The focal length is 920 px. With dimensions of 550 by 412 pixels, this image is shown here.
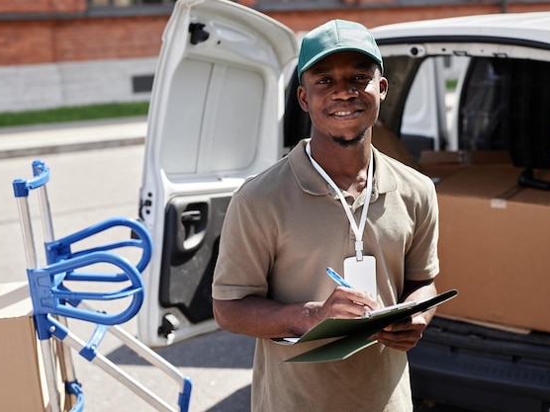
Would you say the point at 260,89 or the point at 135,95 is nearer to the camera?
the point at 260,89

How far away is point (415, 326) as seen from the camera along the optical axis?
2.29 meters

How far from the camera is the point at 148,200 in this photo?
3927 millimetres

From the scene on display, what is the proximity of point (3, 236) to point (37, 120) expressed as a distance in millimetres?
7496

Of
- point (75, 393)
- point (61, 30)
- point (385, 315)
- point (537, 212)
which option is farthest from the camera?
point (61, 30)

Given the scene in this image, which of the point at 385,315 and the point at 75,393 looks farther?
the point at 75,393

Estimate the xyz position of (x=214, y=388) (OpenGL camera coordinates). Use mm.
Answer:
(-323, -973, -4909)

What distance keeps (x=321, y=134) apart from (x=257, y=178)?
0.65 feet

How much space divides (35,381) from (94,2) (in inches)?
589

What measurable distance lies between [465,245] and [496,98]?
72.4 inches

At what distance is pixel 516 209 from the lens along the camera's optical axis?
4.13 metres

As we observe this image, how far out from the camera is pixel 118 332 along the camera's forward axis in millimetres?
3527

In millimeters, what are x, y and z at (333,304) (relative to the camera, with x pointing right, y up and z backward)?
(134, -226, -2108)

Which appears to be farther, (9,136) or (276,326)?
(9,136)

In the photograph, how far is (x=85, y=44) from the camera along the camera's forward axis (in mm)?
16938

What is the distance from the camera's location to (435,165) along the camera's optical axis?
5281 mm

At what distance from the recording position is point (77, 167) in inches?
466

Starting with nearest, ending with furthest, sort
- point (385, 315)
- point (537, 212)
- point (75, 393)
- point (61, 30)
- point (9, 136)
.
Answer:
point (385, 315) < point (75, 393) < point (537, 212) < point (9, 136) < point (61, 30)

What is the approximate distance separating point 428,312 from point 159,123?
1.85 meters

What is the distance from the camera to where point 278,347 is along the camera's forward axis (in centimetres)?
236

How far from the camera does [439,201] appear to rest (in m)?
4.37

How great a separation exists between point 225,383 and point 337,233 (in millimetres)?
2866

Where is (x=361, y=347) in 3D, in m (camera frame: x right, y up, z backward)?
(0.20, -0.32, -2.09)
